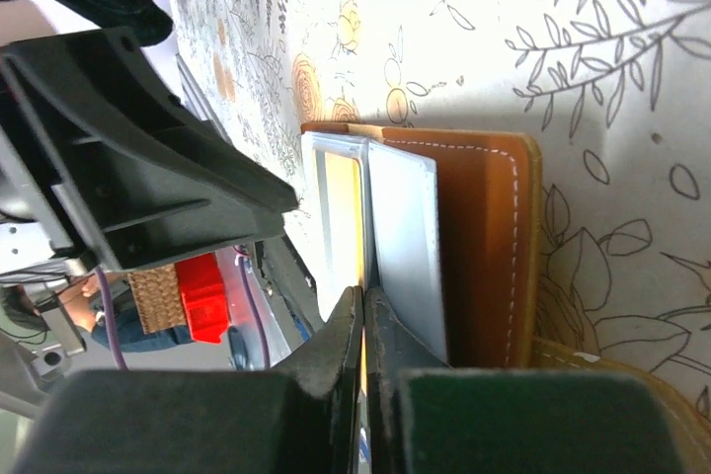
**Question:** Which direction, right or left, gets the tan credit card at pixel x=342, y=217 over to the brown cover at pixel x=484, y=246?
**Answer:** right

**Question:** camera-relative depth of the brown cover at pixel x=484, y=246 versus the tan credit card at pixel x=342, y=217: farther or closer?
**Answer:** closer

